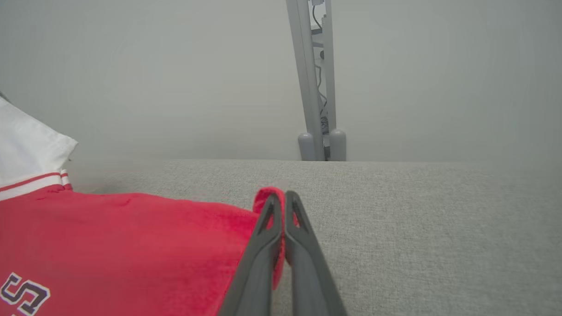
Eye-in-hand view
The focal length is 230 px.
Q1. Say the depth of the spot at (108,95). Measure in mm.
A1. 660 mm

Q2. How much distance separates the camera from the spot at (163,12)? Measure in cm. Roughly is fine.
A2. 49 cm

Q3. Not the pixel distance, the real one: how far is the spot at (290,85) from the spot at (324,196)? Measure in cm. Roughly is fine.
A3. 32 cm

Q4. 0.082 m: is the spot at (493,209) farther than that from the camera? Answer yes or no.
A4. yes

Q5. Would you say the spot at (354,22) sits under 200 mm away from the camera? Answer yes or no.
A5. no

